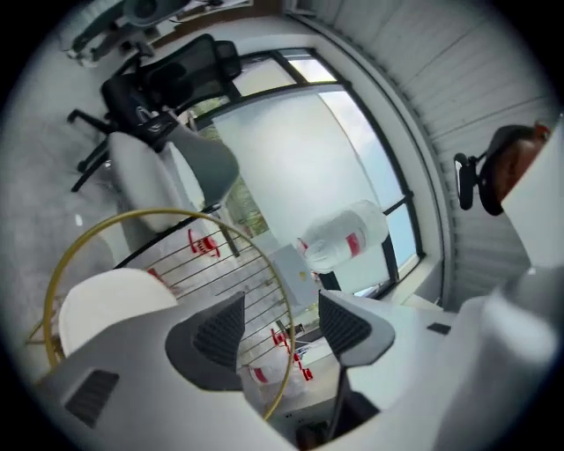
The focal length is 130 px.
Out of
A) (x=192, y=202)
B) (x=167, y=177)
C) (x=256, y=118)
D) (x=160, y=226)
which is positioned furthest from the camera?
(x=256, y=118)

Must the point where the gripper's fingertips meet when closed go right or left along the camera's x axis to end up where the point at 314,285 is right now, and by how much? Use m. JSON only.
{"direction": "right", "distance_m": 0.127}

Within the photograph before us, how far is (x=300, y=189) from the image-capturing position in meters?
1.172

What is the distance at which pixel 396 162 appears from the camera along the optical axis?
120.7cm

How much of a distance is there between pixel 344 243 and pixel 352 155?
45.11 inches

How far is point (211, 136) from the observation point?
3.513 feet

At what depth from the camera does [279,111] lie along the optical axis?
1114 mm

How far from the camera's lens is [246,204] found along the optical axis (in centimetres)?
117.1

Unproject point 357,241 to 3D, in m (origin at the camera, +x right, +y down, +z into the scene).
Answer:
(0.343, 0.073, 0.546)

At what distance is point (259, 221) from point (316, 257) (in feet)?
2.419

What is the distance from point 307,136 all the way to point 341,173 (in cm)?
49.6

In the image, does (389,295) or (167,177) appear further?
(389,295)

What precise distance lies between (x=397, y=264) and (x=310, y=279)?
1597mm

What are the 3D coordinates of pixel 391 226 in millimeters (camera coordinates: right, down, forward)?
(1273, 13, 1266)

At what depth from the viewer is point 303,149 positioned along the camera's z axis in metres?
1.156

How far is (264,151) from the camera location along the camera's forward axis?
112.8 centimetres

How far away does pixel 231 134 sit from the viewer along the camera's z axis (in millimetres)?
1089

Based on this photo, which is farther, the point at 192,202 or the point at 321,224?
the point at 192,202

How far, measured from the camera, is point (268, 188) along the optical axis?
1149 mm

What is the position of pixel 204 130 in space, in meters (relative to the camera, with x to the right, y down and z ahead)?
(-0.775, -0.959, 1.057)

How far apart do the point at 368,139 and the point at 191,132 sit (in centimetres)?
170.7

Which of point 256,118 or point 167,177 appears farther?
point 256,118

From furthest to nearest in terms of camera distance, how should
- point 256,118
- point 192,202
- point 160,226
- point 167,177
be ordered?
point 256,118 → point 192,202 → point 167,177 → point 160,226

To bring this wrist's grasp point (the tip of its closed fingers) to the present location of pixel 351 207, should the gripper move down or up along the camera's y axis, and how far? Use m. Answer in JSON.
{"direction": "up", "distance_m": 0.143}

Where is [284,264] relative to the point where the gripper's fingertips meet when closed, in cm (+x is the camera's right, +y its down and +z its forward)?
(0.4, 9.3, 37.3)

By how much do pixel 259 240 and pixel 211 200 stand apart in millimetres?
634

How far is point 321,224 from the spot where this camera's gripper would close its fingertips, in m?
0.523
